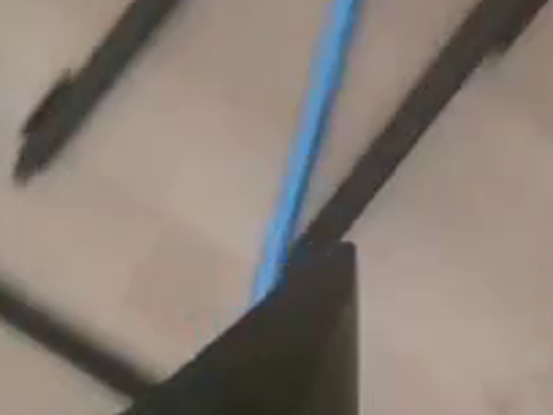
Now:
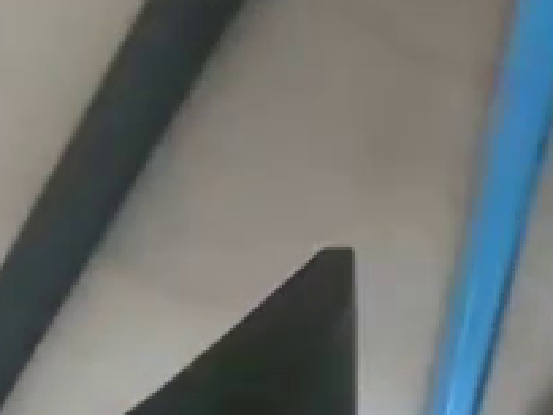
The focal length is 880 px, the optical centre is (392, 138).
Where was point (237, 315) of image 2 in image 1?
[203, 94]
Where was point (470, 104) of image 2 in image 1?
[319, 4]
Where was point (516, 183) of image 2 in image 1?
[334, 43]
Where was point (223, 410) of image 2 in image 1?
on the gripper
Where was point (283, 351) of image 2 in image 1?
on the gripper
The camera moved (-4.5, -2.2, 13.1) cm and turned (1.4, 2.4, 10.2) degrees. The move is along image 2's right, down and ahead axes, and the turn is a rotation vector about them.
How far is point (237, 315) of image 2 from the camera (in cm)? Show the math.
Same point in image 1: (203, 94)
Lens distortion: small
With the camera's turn undone = (203, 94) rotated by (-1.4, -2.4, -10.2) degrees = (161, 153)
Parallax in y = 153 - 315 = -162 px
Pixels from centre = 153 - 138 = 15 px
Depth = (focal length * move down - pixels from centre * move ahead) / parallax = (880 * (-2.2) - 15 * 13.1) / (-162) = (-1936 - 196.5) / (-162) = -2132.5 / (-162) = 13.2 cm
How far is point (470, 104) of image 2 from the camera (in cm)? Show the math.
Same point in image 1: (319, 4)
Lens distortion: small
With the camera's turn undone = (319, 4) rotated by (-1.4, -2.4, -10.2) degrees = (261, 44)
Parallax in x = 261 - 470 = -209 px
Pixels from centre = 261 - 392 = -131 px
Depth = (focal length * move right - pixels from centre * move ahead) / parallax = (880 * (-4.5) - (-131) * 13.1) / (-209) = (-3960 - (-1716.1)) / (-209) = -2243.9 / (-209) = 10.7 cm
